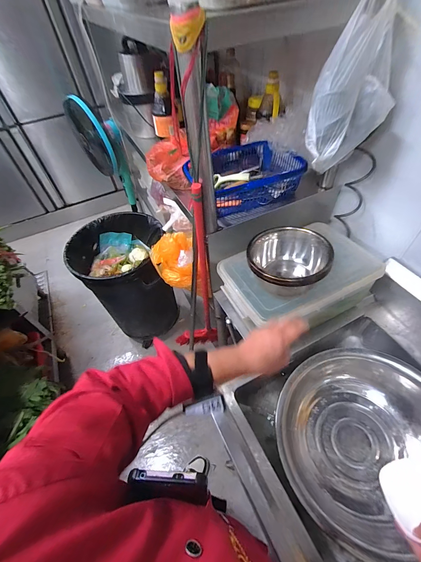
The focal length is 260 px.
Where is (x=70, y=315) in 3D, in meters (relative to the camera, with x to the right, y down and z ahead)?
(-1.048, 0.262, 1.922)

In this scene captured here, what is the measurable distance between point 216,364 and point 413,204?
720 millimetres

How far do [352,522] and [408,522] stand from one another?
332 mm

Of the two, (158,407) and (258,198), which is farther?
(258,198)

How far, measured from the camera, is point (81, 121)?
1591 millimetres

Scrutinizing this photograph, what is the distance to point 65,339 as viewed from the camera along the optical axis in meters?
1.799

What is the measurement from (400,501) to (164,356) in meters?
0.438

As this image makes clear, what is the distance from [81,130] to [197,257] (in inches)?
54.25

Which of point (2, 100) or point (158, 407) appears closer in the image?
point (158, 407)

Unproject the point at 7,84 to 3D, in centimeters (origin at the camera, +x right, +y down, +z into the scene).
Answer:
(-158.1, -153.1, 200.1)

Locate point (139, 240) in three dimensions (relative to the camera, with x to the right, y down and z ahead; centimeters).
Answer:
(-41.6, -23.7, 150.8)

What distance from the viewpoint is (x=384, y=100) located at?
0.566m

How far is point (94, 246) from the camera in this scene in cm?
141.2

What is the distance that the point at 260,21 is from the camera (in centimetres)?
89.0

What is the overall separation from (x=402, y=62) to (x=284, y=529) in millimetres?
1082

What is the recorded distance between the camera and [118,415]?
321 millimetres

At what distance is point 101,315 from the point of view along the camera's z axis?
1.900 meters

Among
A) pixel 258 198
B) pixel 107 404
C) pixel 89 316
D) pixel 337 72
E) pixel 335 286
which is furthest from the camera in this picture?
pixel 89 316

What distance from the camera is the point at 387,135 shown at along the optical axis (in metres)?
0.709

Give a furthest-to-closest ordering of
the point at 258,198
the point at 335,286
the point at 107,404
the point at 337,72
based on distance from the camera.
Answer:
1. the point at 258,198
2. the point at 335,286
3. the point at 337,72
4. the point at 107,404

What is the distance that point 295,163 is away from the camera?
2.693 ft

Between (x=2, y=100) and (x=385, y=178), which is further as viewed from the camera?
(x=2, y=100)

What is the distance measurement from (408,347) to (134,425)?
820mm
